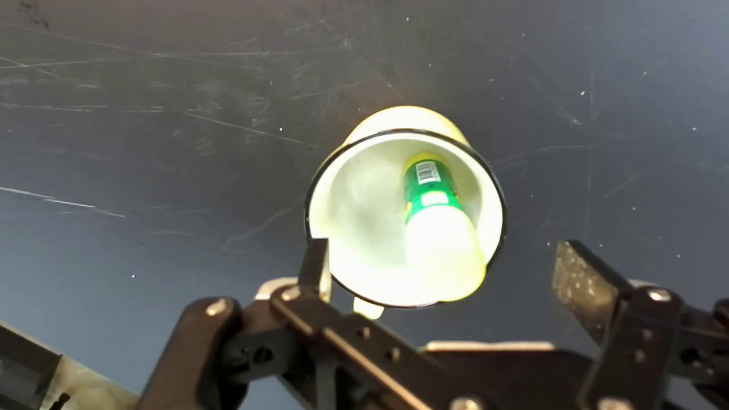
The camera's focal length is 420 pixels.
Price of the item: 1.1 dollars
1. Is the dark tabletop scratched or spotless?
Scratched
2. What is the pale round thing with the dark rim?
It is a cup or mug.
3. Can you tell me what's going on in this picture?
A robot gripper is reaching over a dark, scratched surface toward a pale cup with a green and white cylindrical object inside it.
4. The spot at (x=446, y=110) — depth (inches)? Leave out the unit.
10.2
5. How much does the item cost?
1.1 dollars
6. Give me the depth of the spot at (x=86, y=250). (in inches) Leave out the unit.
13.2
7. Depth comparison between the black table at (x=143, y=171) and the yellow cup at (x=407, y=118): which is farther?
black table
